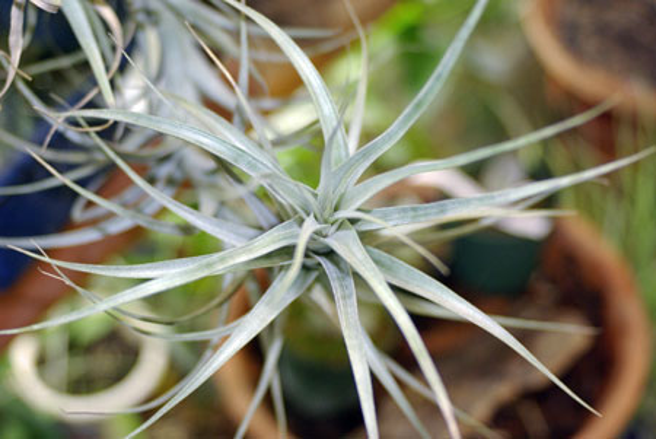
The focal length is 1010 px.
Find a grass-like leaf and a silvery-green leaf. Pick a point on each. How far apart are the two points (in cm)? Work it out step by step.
Grass-like leaf: at (462, 158), depth ≈ 41.4 cm
Silvery-green leaf: at (156, 266), depth ≈ 38.5 cm
Offset across the image ≈ 12.7 cm
Depth offset = 41.4 - 38.5 = 2.9 cm
Total distance = √(offset across the image² + depth offset²) = √(12.7² + 2.9²) = 13.0 cm
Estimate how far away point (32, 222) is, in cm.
55.8
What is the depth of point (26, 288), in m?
0.581
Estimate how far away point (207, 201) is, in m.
0.498
